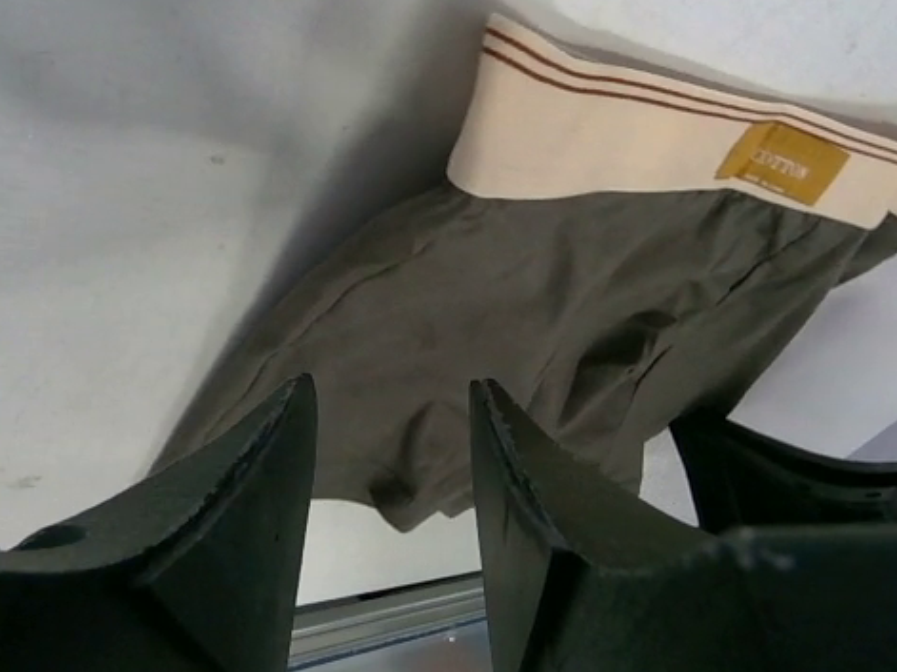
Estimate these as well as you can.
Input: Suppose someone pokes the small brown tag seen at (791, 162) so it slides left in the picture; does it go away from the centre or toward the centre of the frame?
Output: toward the centre
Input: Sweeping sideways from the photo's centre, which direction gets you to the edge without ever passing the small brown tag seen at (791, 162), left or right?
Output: left
